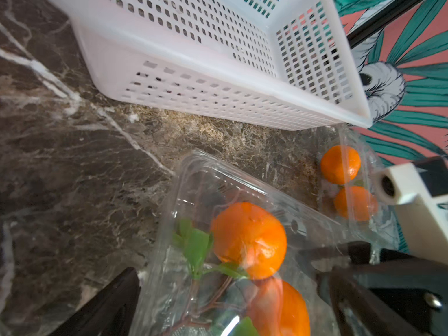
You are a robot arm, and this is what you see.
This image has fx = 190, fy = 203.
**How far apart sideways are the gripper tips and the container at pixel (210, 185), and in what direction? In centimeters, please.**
left by 2.1 cm

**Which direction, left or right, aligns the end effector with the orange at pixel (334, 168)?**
right

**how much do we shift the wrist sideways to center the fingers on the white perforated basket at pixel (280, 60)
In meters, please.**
right by 0.086 m

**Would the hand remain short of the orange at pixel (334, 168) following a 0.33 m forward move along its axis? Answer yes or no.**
no

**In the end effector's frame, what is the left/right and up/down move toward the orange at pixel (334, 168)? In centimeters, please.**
right by 16.9 cm; down by 5.9 cm

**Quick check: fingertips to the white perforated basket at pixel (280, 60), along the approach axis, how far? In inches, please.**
12.7 in

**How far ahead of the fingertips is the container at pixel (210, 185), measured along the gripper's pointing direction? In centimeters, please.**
10.6 cm

